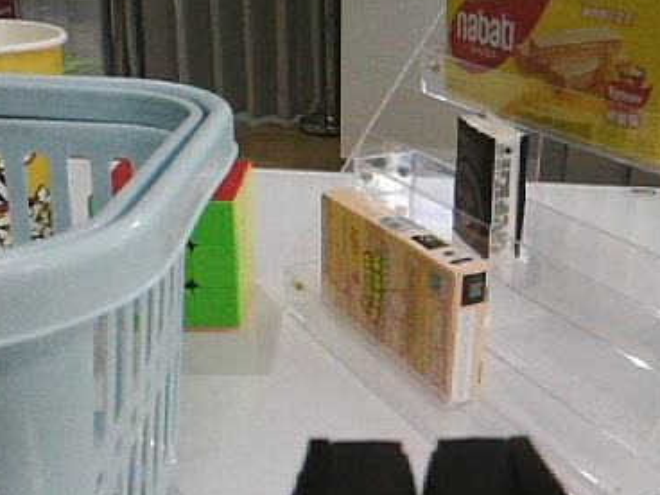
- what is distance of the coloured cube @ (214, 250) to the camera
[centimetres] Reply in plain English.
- Roughly 56.4 cm.
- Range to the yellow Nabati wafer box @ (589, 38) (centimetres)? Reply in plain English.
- Close to 46.8 cm.
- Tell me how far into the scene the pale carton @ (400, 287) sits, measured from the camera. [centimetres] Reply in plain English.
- The pale carton @ (400, 287) sits about 51.3 cm away.
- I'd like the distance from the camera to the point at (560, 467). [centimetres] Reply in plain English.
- Close to 44.3 cm.
